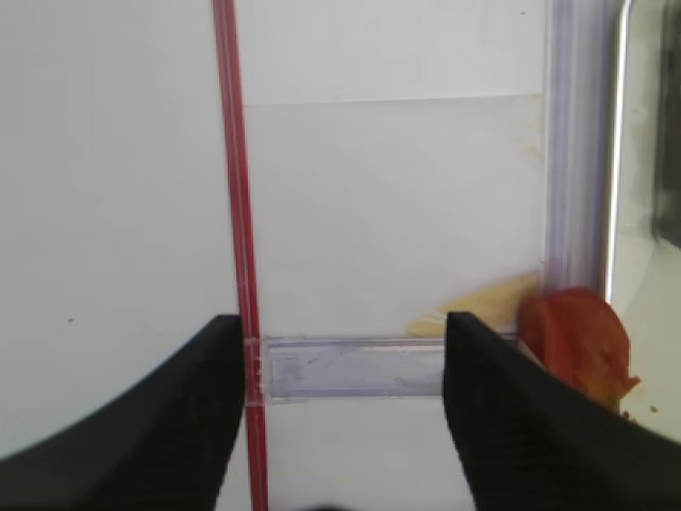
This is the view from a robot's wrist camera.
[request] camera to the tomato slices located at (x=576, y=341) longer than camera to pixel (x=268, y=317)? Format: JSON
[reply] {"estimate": false}
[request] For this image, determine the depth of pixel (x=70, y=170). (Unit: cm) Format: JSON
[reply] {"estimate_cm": 27.3}
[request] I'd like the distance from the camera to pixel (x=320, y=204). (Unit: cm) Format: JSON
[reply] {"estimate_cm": 27.4}
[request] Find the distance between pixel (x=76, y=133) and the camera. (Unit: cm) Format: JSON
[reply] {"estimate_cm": 26.9}
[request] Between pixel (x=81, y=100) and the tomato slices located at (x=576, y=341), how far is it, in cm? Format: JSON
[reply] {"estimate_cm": 26.8}
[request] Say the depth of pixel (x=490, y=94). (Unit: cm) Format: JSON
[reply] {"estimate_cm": 26.1}
